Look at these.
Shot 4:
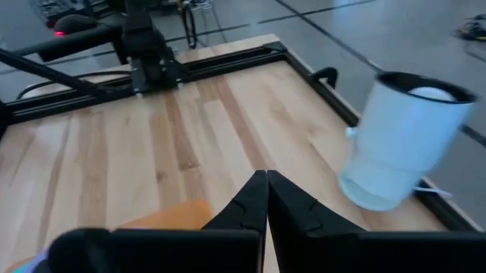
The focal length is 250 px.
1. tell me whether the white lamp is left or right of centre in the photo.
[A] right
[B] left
A
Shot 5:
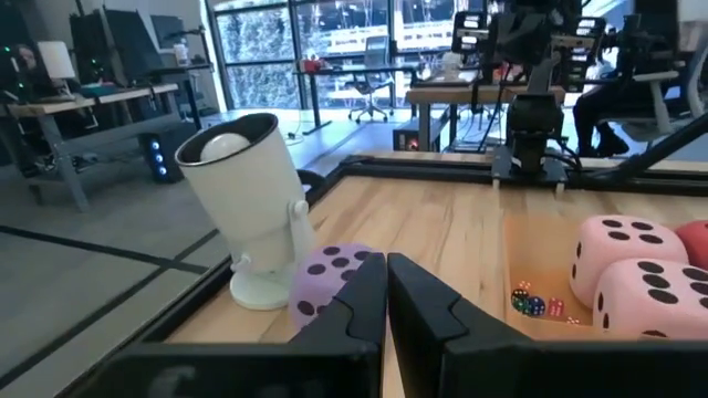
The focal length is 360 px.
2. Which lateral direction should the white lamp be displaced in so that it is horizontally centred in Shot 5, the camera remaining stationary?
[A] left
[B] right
B
